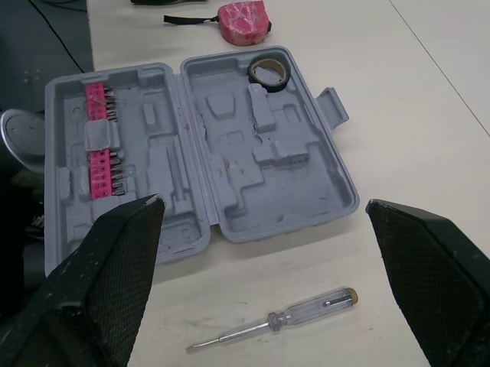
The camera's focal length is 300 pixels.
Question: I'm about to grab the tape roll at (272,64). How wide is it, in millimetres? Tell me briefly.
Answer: The estimated width of the tape roll at (272,64) is 44 millimetres.

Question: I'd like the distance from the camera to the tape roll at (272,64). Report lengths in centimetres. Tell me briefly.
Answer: Looking through the camera, the tape roll at (272,64) is about 32.1 centimetres away.

